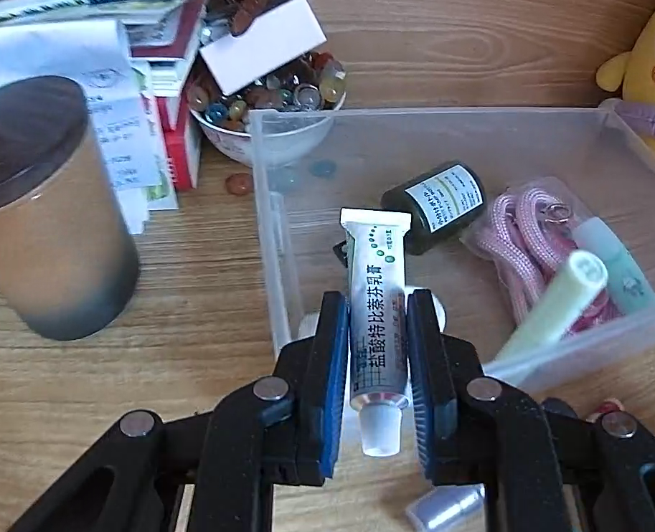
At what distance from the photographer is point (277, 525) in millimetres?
170

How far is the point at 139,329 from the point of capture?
22.5cm

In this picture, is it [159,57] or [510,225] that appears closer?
[159,57]

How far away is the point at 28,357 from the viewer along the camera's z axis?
20.5 centimetres

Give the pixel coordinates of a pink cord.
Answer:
[524,233]

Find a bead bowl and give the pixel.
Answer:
(265, 103)

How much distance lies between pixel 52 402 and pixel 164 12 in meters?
0.201

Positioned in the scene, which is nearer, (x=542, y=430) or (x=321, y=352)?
(x=542, y=430)

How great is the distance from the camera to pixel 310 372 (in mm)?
89

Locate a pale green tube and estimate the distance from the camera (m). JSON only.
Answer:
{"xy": [559, 305], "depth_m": 0.132}

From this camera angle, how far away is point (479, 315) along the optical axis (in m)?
0.239

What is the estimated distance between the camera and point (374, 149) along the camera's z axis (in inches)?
9.91

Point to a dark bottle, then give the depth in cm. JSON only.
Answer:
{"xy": [440, 200], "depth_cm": 23.3}

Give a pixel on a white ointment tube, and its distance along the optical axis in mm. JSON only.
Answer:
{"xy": [377, 305], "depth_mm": 122}

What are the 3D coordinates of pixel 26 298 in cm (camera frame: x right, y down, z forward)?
(-14.6, 2.2, 17.8)

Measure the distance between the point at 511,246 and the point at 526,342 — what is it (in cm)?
9.3

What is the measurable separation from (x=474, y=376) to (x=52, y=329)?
0.210 meters

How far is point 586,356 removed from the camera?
182 millimetres

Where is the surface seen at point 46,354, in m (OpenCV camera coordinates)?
(-0.158, 0.055, 0.208)

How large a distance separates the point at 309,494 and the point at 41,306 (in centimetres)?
15.2

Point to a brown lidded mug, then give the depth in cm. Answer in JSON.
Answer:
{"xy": [36, 203], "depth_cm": 14.5}

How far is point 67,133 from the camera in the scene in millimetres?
147

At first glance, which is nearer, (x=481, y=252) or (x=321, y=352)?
(x=321, y=352)
